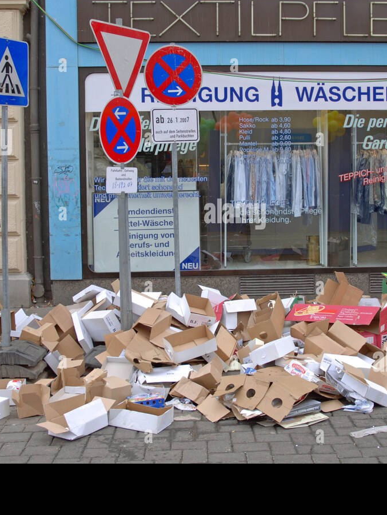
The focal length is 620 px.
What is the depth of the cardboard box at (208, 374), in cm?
536.7
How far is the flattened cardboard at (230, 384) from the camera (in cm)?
505.1
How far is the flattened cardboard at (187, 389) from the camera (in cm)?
525.8
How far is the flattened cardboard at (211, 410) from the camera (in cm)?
497.7
